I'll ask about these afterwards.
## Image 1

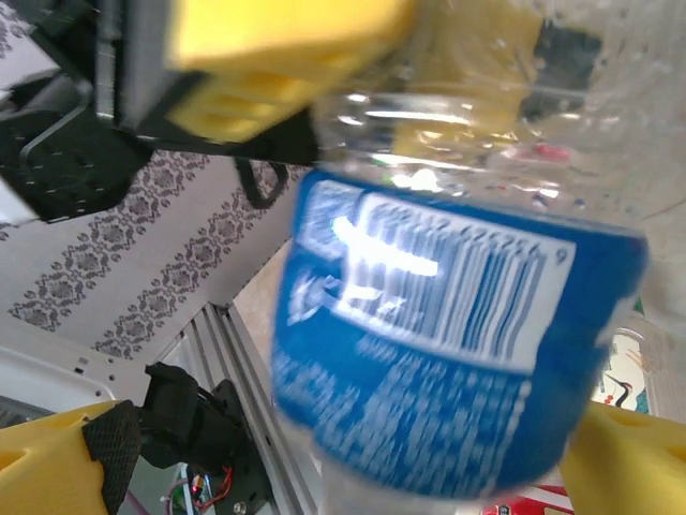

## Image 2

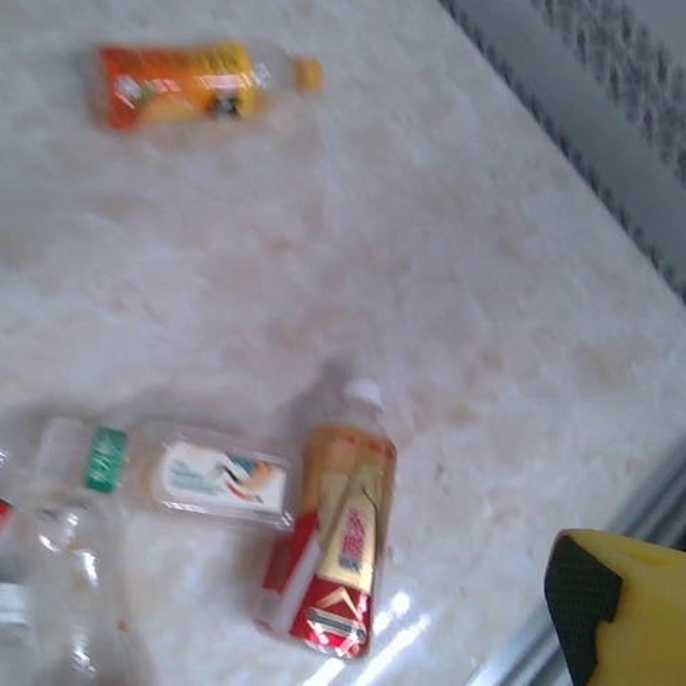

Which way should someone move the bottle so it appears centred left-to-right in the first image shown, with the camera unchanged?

left

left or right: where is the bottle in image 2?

left

